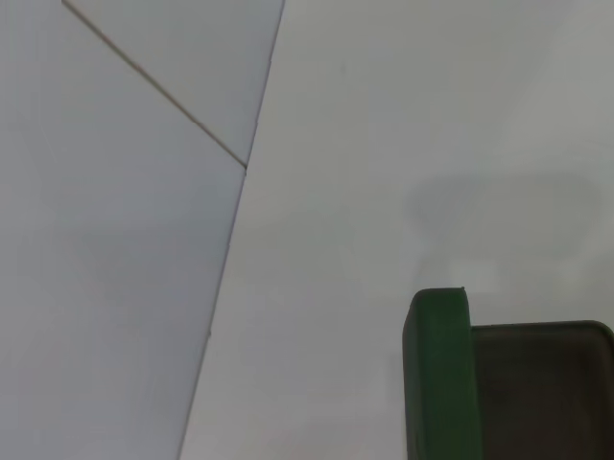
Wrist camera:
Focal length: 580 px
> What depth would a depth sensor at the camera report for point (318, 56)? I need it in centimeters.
48.7 centimeters.
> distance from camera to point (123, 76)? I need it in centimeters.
36.1 centimeters.
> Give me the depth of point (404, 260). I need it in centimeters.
36.0 centimeters.
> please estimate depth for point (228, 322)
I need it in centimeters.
40.8 centimeters.
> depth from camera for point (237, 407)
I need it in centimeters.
37.8 centimeters.
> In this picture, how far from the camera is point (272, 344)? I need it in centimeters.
38.3 centimeters.
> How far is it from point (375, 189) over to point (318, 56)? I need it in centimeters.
15.6 centimeters.
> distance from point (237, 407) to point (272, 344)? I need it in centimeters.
4.6 centimeters.
